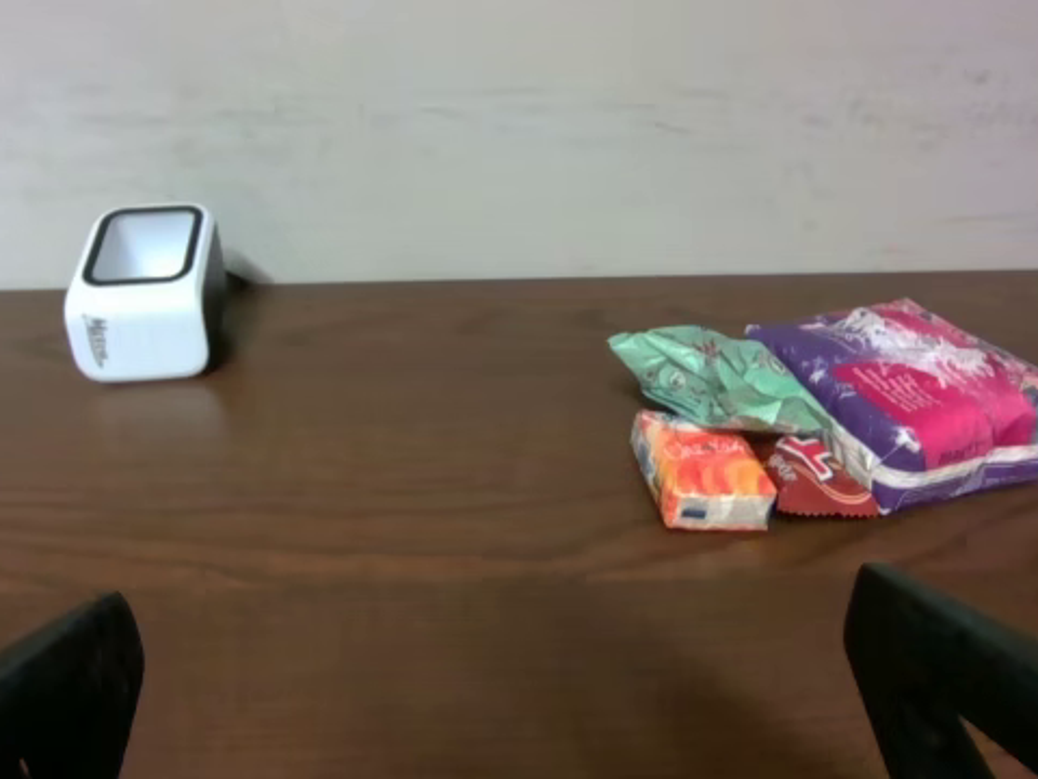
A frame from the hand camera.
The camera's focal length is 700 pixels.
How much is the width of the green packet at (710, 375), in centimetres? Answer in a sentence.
For the green packet at (710, 375), the width is 5.1 centimetres.
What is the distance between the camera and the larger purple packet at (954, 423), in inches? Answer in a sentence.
The camera is separated from the larger purple packet at (954, 423) by 13.1 inches.
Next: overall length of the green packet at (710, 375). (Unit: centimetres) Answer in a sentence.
The length of the green packet at (710, 375) is about 11.0 centimetres.
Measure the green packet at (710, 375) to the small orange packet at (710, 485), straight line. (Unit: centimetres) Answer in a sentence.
The green packet at (710, 375) and the small orange packet at (710, 485) sit about 6.9 centimetres from each other.
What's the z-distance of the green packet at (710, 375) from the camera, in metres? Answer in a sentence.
The green packet at (710, 375) has a depth from the camera of 0.376 metres.
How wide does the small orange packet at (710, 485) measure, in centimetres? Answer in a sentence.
The breadth of the small orange packet at (710, 485) is about 5.8 centimetres.
